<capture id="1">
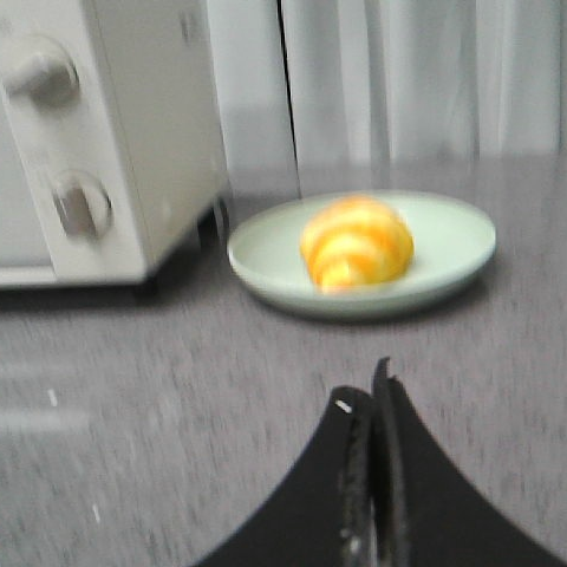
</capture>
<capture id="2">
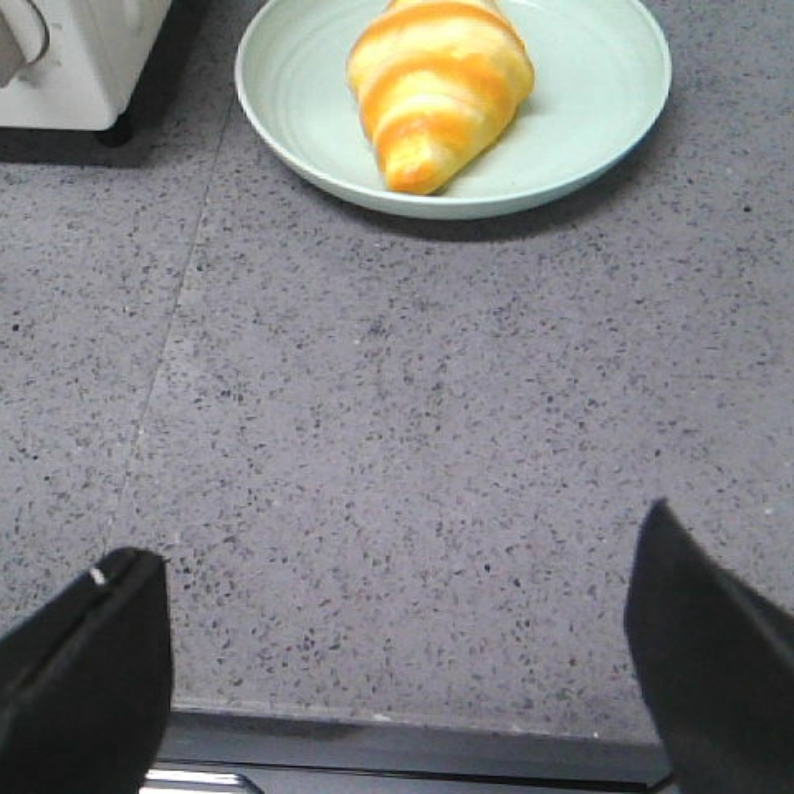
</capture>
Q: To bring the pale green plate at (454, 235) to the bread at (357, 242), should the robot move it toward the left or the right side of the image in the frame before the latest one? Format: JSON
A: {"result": "left"}
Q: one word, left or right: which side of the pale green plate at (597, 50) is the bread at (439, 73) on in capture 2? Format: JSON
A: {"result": "left"}
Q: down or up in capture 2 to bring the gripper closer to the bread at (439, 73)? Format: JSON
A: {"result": "up"}
